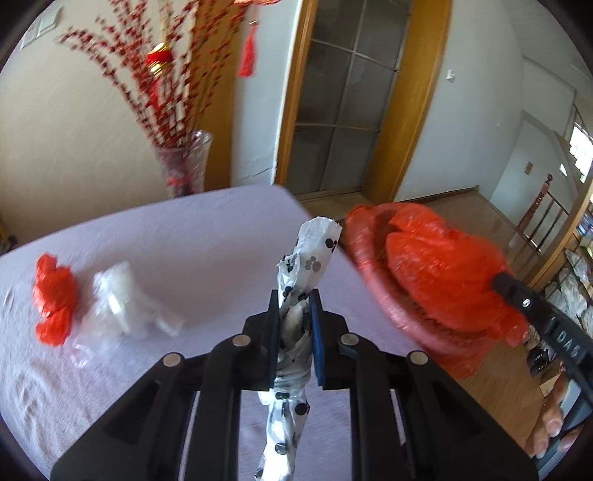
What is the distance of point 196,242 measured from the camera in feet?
0.84

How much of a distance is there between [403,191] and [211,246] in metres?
1.75

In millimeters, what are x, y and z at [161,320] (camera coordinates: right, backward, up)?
(-116, -165, -69)

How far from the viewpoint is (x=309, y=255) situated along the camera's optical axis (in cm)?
12.3

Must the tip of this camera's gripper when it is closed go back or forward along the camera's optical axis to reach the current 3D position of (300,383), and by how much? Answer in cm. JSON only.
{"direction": "back", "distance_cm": 4.0}

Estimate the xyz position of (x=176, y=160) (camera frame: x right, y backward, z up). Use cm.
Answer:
(-24.5, -40.4, 16.8)

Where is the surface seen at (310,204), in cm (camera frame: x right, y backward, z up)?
(11.1, -159.1, 26.8)

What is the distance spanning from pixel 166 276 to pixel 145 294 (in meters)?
0.03

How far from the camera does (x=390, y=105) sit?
1.31 m

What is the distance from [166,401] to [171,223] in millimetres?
270

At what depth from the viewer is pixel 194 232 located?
0.27m

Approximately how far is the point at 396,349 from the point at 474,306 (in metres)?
0.10

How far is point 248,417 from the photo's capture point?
0.13 m

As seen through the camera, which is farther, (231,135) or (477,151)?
(477,151)

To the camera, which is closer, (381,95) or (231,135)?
(231,135)

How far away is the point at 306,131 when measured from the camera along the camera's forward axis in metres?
1.23

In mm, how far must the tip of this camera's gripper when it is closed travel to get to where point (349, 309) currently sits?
111

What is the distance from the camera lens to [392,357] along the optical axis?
0.07 metres

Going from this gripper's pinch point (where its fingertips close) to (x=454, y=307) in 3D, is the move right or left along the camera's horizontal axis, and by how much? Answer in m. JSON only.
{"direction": "right", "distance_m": 0.106}

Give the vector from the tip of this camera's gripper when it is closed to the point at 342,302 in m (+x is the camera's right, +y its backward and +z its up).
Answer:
(0.049, -0.096, -0.027)

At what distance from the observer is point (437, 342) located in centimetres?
18.8

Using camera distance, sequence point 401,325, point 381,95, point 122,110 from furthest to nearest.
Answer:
1. point 381,95
2. point 122,110
3. point 401,325

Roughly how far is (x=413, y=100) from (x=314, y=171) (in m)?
0.87

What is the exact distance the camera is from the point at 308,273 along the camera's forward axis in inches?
4.66

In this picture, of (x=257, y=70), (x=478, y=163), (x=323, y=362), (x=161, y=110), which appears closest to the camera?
(x=323, y=362)
